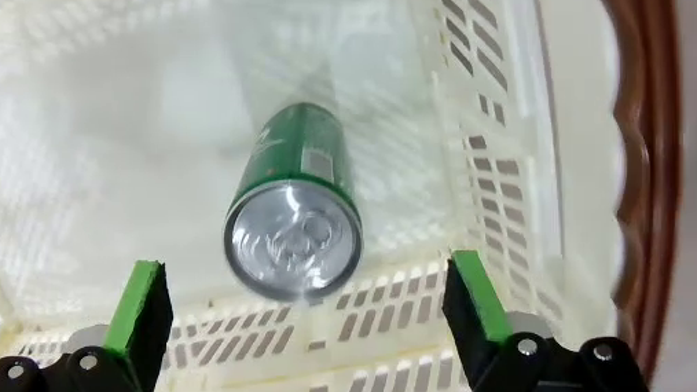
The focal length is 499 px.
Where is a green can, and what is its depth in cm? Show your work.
Location: (296, 205)
Endpoints: (233, 201), (354, 201)
Size in pixels = 354 - 233 = 121 px
Physical size ~ 4.3 cm
Depth = focal length * physical size / size in pixels = 499 * 4.3 / 121 = 17.7 cm
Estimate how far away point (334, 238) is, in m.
0.179
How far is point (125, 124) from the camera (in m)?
0.301
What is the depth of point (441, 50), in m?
0.260
